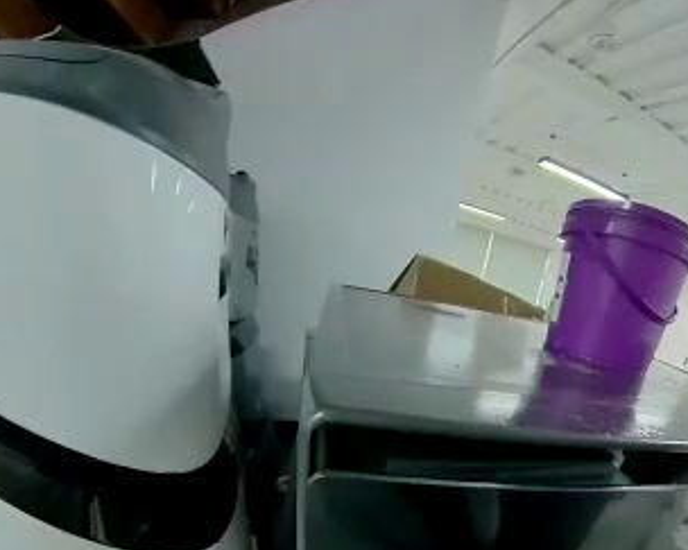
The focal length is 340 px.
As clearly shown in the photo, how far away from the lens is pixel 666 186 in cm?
282.9

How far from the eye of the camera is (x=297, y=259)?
5.176 ft

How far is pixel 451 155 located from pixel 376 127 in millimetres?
355

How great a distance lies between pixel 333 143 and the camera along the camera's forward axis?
1.52 metres

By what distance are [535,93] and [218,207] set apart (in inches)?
122.17

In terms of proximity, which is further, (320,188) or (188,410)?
(320,188)

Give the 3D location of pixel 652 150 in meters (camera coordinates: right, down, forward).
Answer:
(2.661, -1.428, 2.438)

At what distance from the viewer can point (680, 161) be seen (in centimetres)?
233.5

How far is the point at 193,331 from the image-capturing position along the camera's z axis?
372 millimetres

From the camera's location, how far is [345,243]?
1588mm

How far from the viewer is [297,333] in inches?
64.38

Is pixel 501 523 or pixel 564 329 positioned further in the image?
pixel 564 329

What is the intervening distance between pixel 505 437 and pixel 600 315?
28.4 cm

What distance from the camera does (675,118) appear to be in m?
1.95

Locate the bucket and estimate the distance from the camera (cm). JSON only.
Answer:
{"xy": [618, 279], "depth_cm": 27.9}

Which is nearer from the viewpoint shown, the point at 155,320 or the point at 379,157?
the point at 155,320

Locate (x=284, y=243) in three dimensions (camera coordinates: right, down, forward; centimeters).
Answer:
(-25.4, -13.7, 156.0)

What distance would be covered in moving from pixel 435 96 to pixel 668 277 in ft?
4.92
